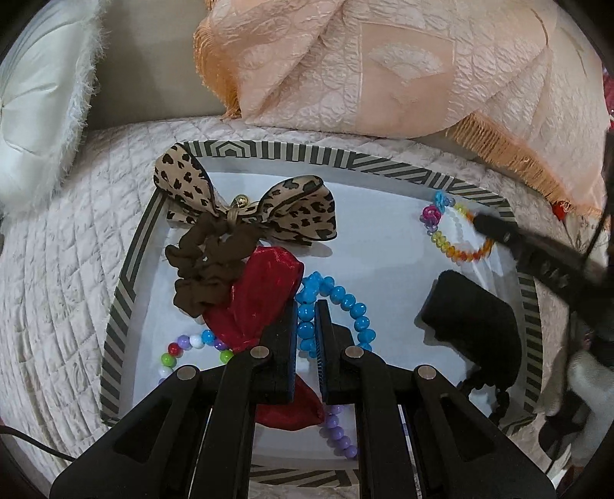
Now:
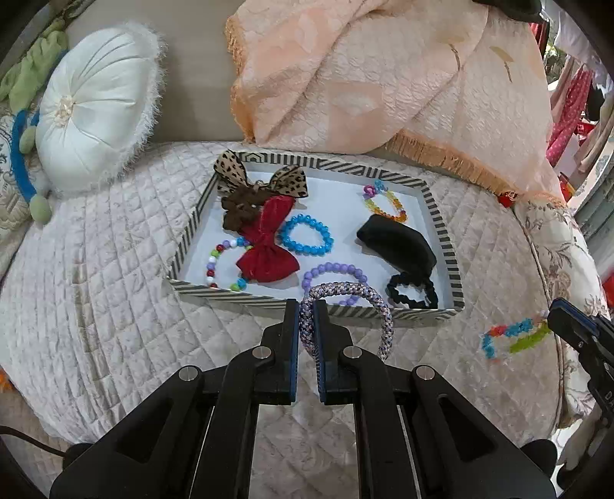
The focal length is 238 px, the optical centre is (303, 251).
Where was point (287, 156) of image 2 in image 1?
[292, 147]
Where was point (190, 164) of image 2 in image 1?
[141, 162]
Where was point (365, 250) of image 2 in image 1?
[429, 338]
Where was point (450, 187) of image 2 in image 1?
[516, 197]
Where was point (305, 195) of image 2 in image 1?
[331, 235]
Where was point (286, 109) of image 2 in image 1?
[291, 62]
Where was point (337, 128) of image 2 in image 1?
[377, 96]
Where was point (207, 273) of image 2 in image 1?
hidden
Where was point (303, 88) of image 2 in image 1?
[320, 27]
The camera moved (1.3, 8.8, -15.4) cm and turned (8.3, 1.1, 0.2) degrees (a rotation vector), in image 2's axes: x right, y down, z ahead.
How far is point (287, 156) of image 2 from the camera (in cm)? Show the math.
Same point in image 1: (292, 147)
Lens distortion: too large to triangulate
Estimated depth ≈ 34.2 cm
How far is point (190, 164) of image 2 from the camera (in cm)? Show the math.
Same point in image 1: (141, 162)
Lens distortion: too large to triangulate
Estimated depth ≈ 37.9 cm
